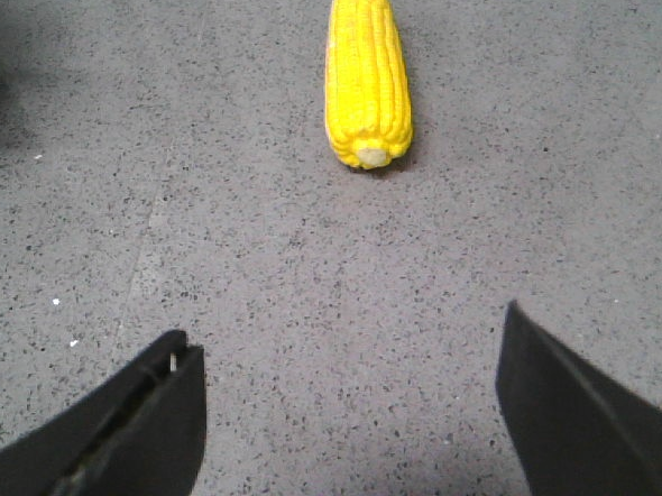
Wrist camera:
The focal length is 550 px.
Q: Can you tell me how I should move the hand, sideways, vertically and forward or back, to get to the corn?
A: Move 1.2 centimetres to the right, 3.6 centimetres up and 23.9 centimetres forward.
